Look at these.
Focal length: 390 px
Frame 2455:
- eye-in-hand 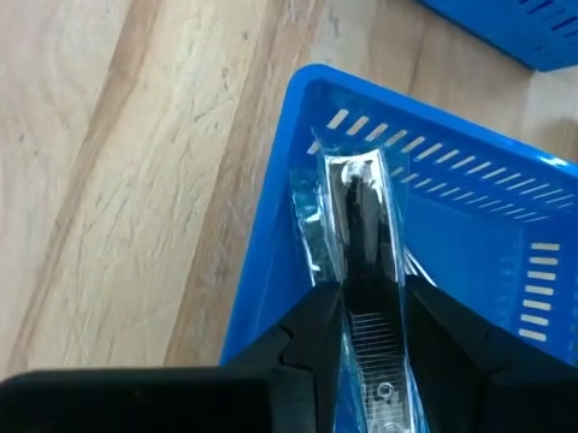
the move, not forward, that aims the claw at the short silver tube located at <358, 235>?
left 4 mm, up 17 mm
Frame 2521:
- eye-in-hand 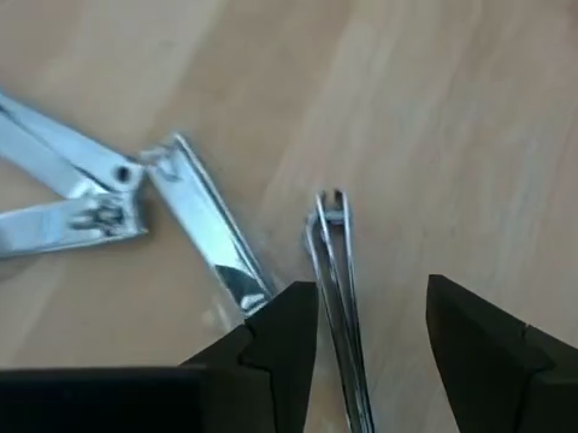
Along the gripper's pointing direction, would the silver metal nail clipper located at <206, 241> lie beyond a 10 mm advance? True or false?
true
